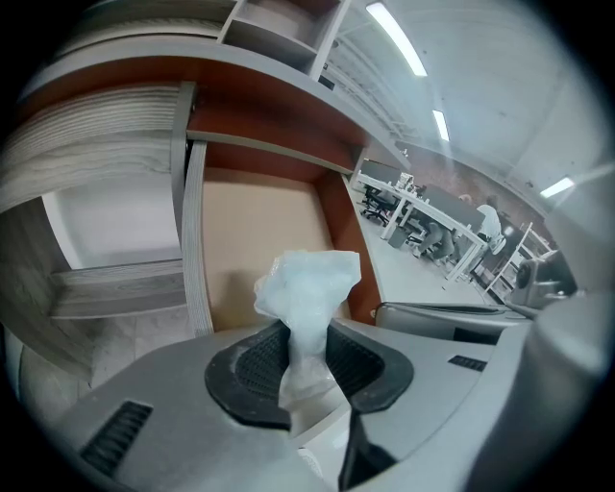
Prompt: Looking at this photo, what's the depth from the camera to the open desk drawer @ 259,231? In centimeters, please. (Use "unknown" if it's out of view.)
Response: 17.2

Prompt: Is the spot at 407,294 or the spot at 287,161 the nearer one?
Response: spot at 287,161

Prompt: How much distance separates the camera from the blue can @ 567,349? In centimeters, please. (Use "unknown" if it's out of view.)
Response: unknown

